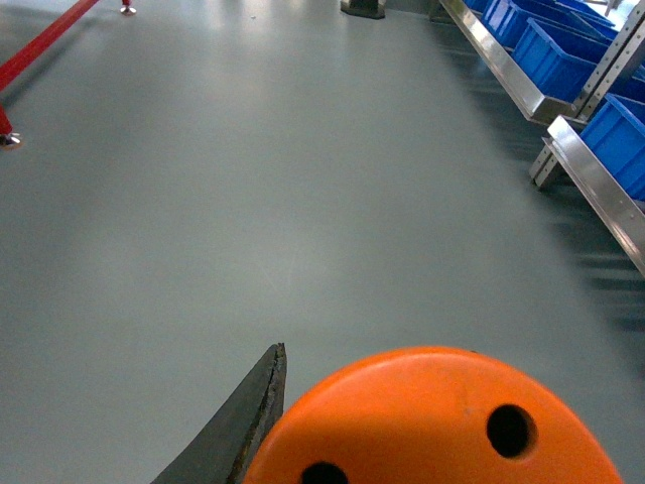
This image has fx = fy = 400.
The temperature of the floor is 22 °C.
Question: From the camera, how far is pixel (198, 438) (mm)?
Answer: The depth is 71 mm.

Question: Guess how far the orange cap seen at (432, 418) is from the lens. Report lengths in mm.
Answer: Close to 62 mm.

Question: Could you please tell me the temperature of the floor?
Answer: It is 22 °C.

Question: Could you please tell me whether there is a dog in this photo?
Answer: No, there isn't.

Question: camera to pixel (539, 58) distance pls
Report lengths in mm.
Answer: It's about 1648 mm away.

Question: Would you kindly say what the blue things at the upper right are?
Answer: They are open plastic bins sitting on a metal rack.

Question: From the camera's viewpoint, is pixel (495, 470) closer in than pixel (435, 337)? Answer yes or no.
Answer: yes

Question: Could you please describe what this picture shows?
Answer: A smooth grey floor stretches away from a rounded orange object with dark holes and a black piece beside it, with blue bins on metal racks at the right and a red bar at the upper left.

